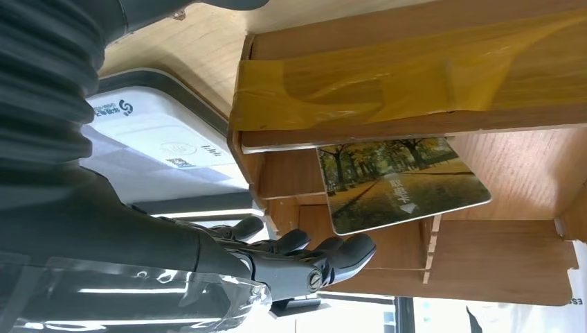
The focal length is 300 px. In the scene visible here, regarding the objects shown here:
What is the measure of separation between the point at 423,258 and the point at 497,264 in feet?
0.20

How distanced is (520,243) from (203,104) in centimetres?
26.3

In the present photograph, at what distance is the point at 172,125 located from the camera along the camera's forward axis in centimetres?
21.9

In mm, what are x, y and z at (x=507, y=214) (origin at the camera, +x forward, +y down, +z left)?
(227, 34, -166)

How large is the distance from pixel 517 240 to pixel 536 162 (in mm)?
72

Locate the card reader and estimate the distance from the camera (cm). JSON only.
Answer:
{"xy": [160, 146], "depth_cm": 24.8}

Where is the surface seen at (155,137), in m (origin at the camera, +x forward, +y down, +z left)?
(0.235, -0.026, 0.108)

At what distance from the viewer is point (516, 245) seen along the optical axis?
22.3 cm

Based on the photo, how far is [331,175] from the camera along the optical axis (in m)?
0.13

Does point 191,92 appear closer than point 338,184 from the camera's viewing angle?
No

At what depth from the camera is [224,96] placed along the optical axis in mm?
229

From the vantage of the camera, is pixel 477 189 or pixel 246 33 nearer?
pixel 477 189

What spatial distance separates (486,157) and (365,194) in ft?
0.40

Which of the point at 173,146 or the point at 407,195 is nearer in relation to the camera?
the point at 407,195

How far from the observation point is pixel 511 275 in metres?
0.22

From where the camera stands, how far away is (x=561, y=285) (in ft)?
0.68

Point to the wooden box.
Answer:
(388, 41)

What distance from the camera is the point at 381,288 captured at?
0.24 metres

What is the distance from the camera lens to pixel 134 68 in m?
0.20
